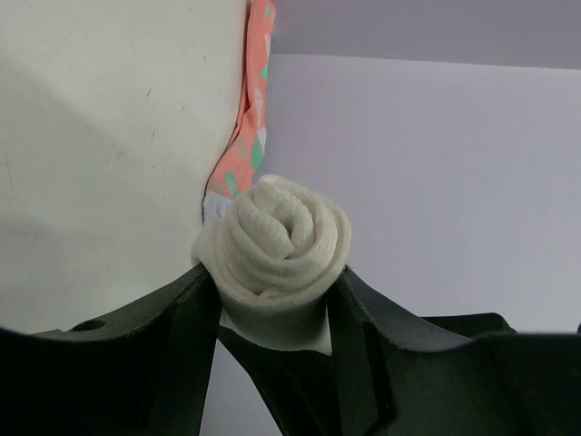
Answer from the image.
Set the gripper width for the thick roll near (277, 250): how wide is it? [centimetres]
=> 5.5 cm.
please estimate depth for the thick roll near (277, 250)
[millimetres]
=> 118 mm.
